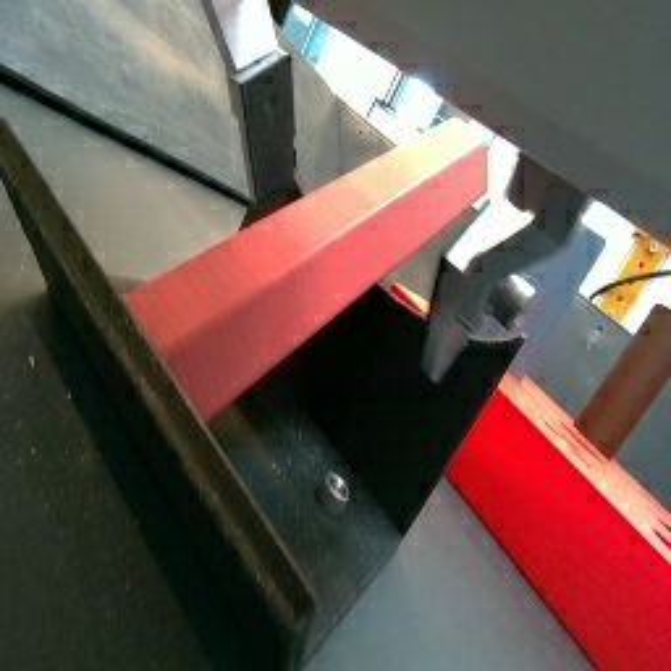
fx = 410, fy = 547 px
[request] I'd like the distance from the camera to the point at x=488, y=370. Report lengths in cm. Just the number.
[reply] 13.7
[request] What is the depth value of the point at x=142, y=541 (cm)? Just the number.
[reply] 9.3
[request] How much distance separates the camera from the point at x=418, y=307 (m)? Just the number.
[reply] 0.265
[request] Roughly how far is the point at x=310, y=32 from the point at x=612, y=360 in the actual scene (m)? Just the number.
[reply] 3.827
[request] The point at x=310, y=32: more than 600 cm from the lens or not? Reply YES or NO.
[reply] NO
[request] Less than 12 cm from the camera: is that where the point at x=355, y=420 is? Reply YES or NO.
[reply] NO
